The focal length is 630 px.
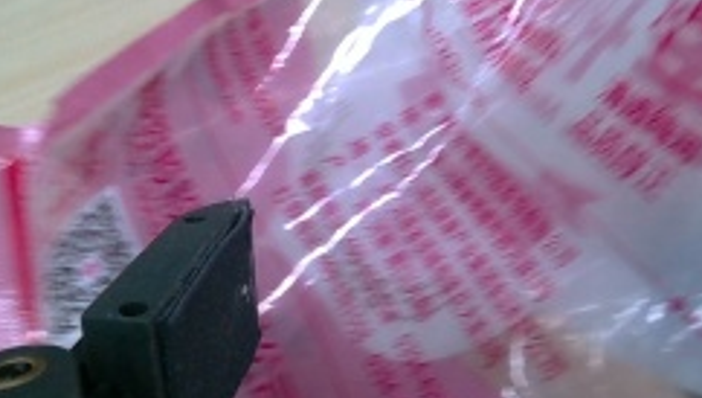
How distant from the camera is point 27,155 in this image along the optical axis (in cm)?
18.5

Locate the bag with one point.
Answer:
(610, 143)

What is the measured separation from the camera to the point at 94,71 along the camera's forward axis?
0.643 feet

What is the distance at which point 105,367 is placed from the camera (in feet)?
0.228

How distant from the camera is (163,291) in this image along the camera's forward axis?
0.073 meters

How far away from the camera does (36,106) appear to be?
0.670 feet

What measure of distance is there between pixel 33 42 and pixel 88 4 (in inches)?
0.93

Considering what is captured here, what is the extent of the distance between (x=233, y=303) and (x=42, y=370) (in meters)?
0.025

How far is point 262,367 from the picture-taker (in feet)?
0.353

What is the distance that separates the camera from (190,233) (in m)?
0.089

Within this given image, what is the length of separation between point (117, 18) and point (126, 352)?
185 mm

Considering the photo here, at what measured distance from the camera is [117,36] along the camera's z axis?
222 mm

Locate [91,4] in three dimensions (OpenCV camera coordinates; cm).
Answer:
(-9.0, -6.8, 23.6)

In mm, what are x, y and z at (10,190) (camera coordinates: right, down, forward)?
(-91, -2, 178)
